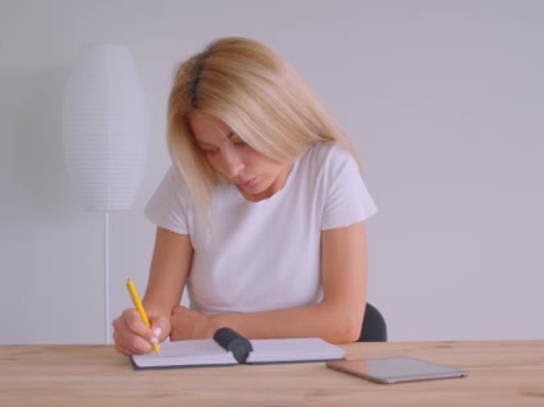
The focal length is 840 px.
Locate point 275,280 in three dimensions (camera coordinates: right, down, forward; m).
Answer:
(0.01, 0.18, 1.93)

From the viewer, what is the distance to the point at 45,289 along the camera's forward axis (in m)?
3.54

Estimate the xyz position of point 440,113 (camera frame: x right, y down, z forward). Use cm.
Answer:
(70, -37, 345)

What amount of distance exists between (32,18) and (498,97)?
6.46ft

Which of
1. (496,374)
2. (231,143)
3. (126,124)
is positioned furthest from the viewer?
(126,124)

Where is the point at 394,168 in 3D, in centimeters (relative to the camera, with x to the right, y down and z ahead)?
(51, -15, 347)

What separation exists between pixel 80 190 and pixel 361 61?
4.11 ft

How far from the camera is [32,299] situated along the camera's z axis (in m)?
3.55

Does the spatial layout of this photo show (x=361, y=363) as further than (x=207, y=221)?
No

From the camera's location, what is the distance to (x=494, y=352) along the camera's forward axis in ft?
4.66

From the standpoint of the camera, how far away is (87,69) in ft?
10.5

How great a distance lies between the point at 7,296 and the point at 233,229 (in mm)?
1924

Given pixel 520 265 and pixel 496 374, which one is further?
pixel 520 265

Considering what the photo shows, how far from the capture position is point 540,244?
11.3ft

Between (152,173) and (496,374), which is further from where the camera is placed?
(152,173)

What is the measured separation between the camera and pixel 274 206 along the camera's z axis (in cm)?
197

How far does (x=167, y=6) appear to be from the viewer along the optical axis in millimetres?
3500

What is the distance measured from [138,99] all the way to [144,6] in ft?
1.59

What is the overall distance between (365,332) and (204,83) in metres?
0.69

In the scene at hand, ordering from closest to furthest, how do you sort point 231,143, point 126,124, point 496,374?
point 496,374
point 231,143
point 126,124

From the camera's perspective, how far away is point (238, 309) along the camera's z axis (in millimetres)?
1953

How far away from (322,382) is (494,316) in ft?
8.15

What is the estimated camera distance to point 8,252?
139 inches
